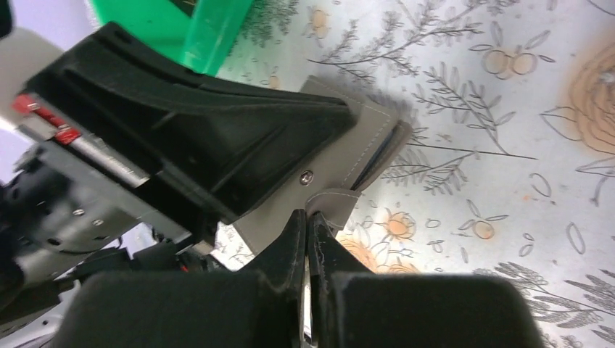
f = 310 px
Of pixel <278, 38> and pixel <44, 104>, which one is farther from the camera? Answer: Pixel <278, 38>
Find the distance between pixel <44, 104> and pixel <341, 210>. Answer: 128 mm
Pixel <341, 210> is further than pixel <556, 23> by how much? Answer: 51 mm
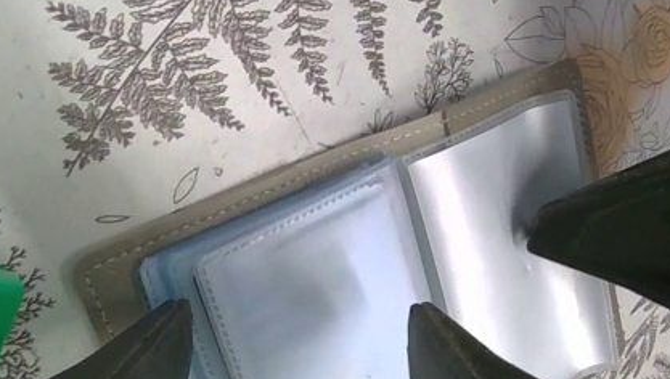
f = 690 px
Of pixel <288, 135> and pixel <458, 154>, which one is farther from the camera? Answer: Pixel <458, 154>
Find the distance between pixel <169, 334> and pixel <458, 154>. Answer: 103 mm
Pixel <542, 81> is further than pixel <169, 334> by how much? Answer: 91 mm
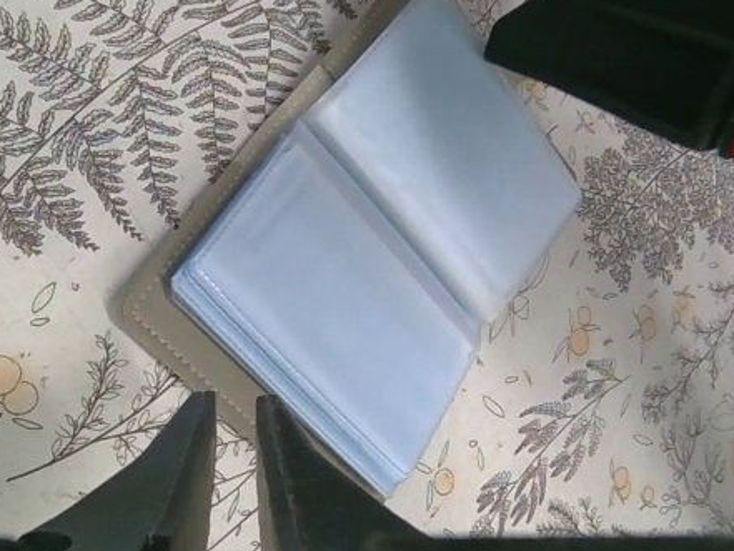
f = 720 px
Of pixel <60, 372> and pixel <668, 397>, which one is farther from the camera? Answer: Pixel <668, 397>
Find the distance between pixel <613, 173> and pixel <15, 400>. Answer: 259 mm
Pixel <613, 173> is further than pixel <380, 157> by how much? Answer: 101 mm
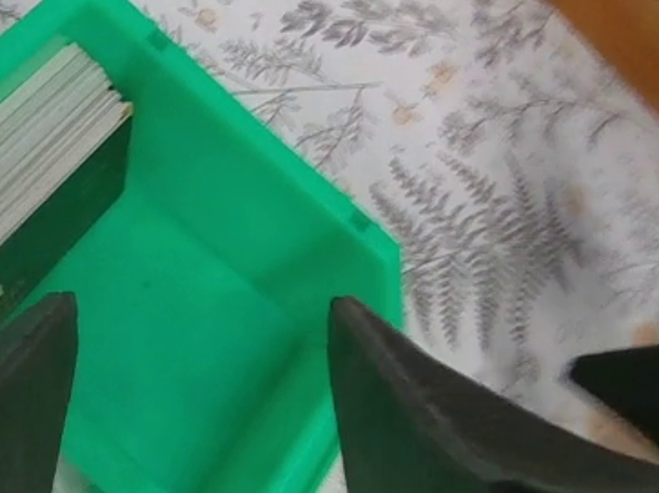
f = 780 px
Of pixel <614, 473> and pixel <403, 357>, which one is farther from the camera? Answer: Pixel <403, 357>
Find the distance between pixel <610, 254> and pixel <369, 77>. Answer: 160 mm
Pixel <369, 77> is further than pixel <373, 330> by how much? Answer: 264 mm
